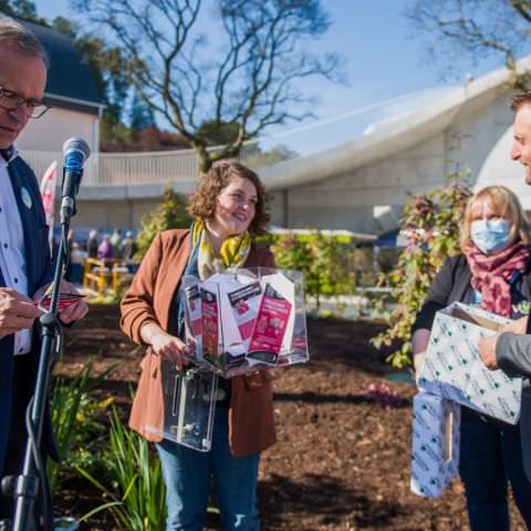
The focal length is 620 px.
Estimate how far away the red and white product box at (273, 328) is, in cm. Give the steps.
Opposite edges: (277, 290), (259, 360)
Real span ≈ 26.9 cm
Span in the image = √((277 - 259)² + (360 - 290)²) = 72 px
Distance from the camera = focal length × real span / span in the image = 620 × 26.9 / 72 = 231.6 cm
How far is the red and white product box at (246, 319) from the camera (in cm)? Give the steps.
Opposite edges: (231, 291), (246, 351)
Real span ≈ 22.7 cm
Span in the image = √((246 - 231)² + (351 - 291)²) = 62 px
Distance from the camera = focal length × real span / span in the image = 620 × 22.7 / 62 = 227.0 cm
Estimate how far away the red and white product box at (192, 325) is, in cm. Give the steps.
Opposite edges: (192, 280), (193, 359)
Real span ≈ 28.4 cm
Span in the image = √((193 - 192)² + (359 - 280)²) = 79 px
Distance from the camera = focal length × real span / span in the image = 620 × 28.4 / 79 = 222.9 cm
